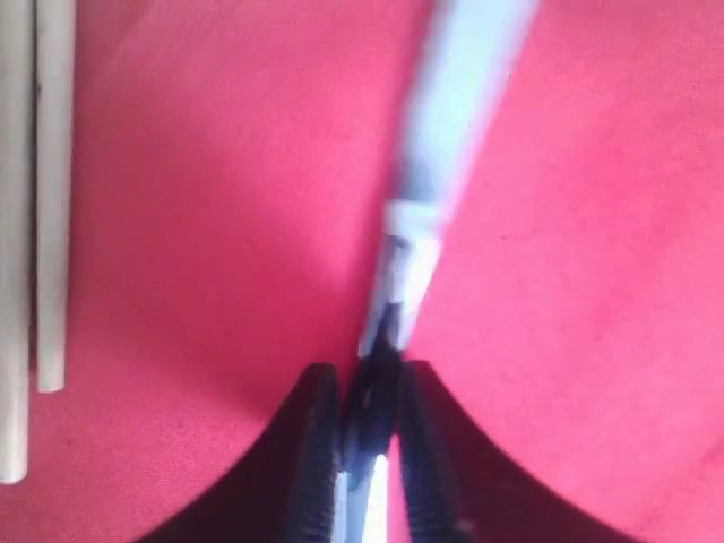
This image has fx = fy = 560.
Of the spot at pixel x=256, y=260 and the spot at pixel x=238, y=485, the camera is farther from the spot at pixel x=256, y=260.
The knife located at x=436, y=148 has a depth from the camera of 0.12 m.
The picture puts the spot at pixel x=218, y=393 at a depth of 0.12 m.
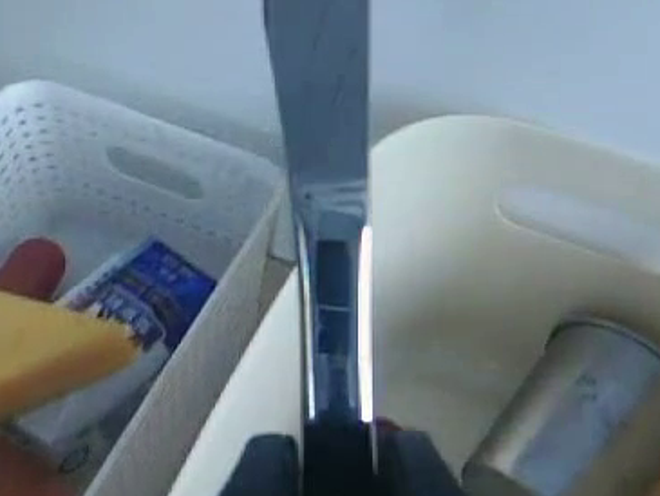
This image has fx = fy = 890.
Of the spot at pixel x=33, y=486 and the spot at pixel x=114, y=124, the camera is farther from the spot at pixel x=114, y=124.
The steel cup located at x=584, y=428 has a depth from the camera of 0.35 m.
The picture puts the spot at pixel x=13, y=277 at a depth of 0.42 m.
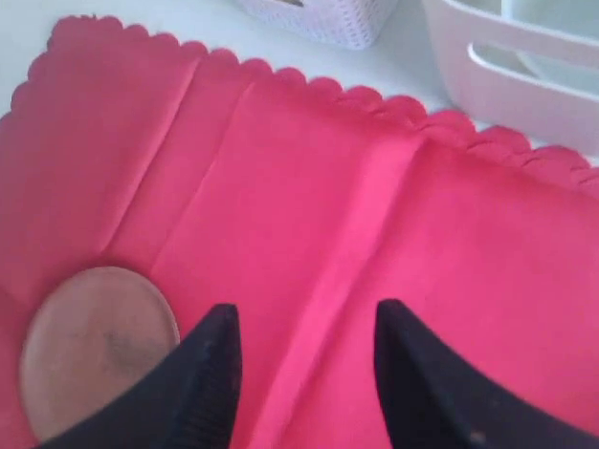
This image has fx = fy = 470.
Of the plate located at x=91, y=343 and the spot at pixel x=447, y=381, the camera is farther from the plate located at x=91, y=343.
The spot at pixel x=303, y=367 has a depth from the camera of 0.33 m.
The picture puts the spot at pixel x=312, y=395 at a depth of 0.33 m.
